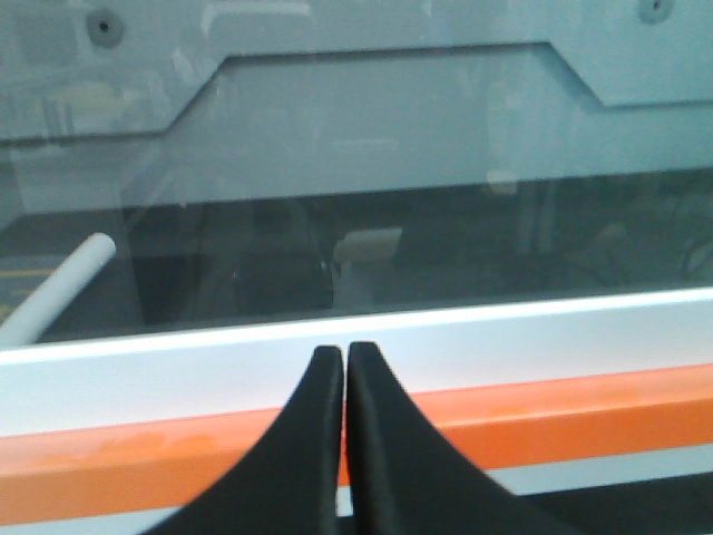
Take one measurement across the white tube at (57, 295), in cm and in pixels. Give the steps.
Actual span ~ 3.3 cm
Opposite edges: (43, 281), (67, 305)
Apparent span = sqrt((67 - 43)**2 + (305 - 281)**2) = 34 px
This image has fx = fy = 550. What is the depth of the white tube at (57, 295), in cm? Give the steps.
Depth = focal length * actual span / apparent span = 550 * 3.3 / 34 = 53.4 cm
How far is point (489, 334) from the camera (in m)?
0.232
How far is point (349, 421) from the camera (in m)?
0.104
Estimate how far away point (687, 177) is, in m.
0.970
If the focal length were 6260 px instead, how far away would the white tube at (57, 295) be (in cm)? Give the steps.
Depth = focal length * actual span / apparent span = 6260 * 3.3 / 34 = 607.6 cm
